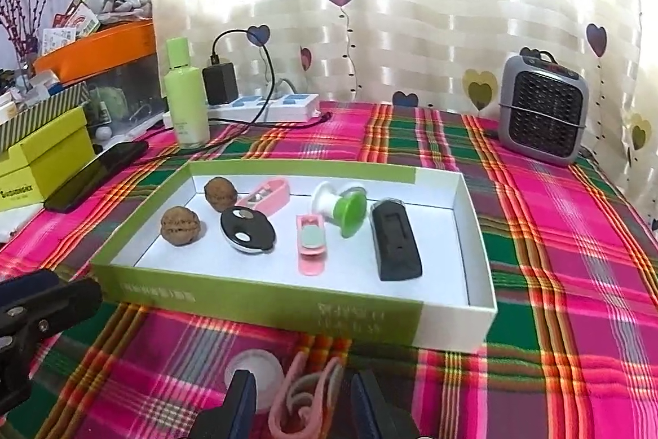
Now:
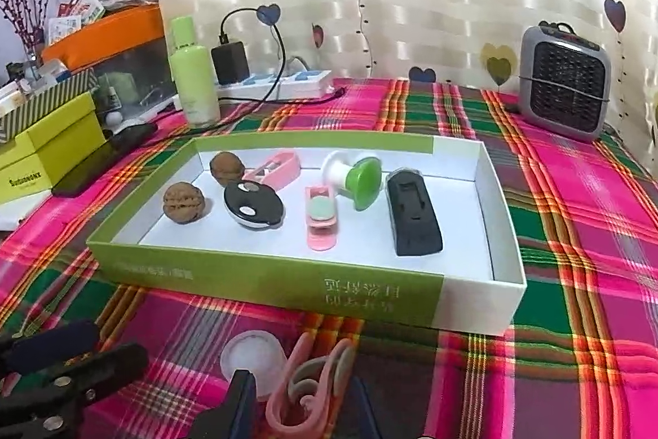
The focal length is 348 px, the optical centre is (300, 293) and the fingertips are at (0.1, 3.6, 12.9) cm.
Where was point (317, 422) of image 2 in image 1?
[312, 431]
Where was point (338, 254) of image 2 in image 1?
[326, 280]
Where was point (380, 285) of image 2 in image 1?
[367, 310]
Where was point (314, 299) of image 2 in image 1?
[306, 321]
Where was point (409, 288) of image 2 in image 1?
[392, 312]
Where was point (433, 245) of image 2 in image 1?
[414, 271]
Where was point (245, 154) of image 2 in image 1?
[237, 180]
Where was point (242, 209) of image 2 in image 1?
[237, 235]
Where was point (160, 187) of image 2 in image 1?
[156, 210]
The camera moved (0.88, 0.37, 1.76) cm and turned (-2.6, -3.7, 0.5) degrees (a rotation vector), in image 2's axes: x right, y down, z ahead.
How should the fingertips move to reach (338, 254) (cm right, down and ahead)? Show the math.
Match in image 1: (326, 280)
Lens distortion: too large to triangulate
Depth ~ 19.8 cm
Right of the camera = (x - centre x) * depth / focal length = (338 - 300) * 19.8 / 348 = 2.2 cm
Down from the camera = (y - centre y) * depth / focal length = (254 - 293) * 19.8 / 348 = -2.2 cm
From the fingertips = (right, down, depth) - fingertips = (2.2, -2.2, 19.8) - (0.1, 3.6, 12.9) = (2.1, -5.8, 6.9) cm
Between the fingers? no
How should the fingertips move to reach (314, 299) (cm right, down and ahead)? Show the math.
Match in image 1: (306, 321)
Lens distortion: small
Without the rotation = (306, 321) rotated by (2.6, 3.7, -0.5) degrees = (329, 305)
Shift in x = 329 - 314 = 15 px
Pixels from centre = 329 - 300 = 29 px
Depth = (focal length * move right - pixels from centre * move ahead) / shift = (348 * 0.88 - 29 * 1.76) / 15 = (306.24 - 51.04) / 15 = 255.2 / 15 = 17.0 cm
Right of the camera = (x - centre x) * depth / focal length = (314 - 300) * 17.0 / 348 = 0.7 cm
Down from the camera = (y - centre y) * depth / focal length = (299 - 293) * 17.0 / 348 = 0.3 cm
From the fingertips = (right, down, depth) - fingertips = (0.7, 0.3, 17.0) - (0.1, 3.6, 12.9) = (0.6, -3.3, 4.1) cm
Between the fingers? no
